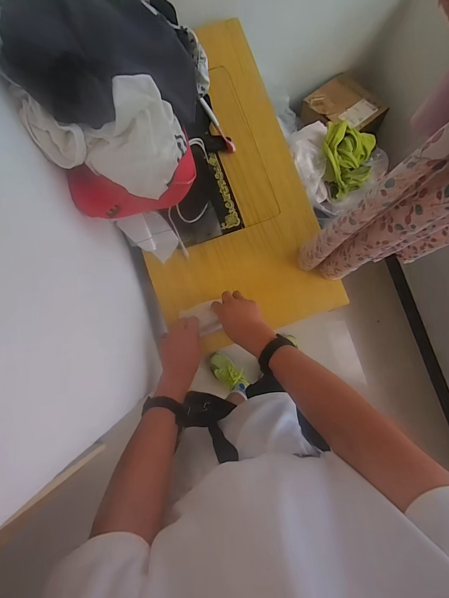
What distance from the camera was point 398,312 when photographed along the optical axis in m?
1.427

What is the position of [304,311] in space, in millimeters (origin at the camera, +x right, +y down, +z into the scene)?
(194, 31, 699)

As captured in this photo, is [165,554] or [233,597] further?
[165,554]

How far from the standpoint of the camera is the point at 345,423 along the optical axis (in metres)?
0.318

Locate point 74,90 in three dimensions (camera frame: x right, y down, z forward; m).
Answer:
(-0.184, -0.256, 0.354)

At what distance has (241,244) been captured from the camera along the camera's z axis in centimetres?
69.8

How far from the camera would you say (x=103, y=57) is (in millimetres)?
392

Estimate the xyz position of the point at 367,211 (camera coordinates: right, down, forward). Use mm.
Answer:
(181, -111, 363)

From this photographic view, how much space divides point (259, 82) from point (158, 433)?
84.1 centimetres

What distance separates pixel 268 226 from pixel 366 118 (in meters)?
0.697

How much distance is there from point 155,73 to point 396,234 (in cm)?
42.3

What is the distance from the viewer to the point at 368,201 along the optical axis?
0.357m

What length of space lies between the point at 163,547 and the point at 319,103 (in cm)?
131.0

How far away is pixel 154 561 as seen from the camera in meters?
0.258

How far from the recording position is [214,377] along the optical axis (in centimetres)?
130.3

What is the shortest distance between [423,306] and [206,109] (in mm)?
1192

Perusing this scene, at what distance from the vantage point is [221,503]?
29.7cm

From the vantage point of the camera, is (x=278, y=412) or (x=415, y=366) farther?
(x=415, y=366)

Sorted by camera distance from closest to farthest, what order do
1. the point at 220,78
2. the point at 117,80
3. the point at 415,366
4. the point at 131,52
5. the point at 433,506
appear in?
the point at 433,506, the point at 117,80, the point at 131,52, the point at 220,78, the point at 415,366

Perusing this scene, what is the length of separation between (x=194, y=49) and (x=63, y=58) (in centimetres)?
22.3

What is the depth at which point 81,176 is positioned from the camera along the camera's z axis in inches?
16.81

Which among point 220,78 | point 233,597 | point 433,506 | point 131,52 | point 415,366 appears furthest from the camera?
point 415,366

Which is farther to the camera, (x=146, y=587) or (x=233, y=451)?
(x=233, y=451)
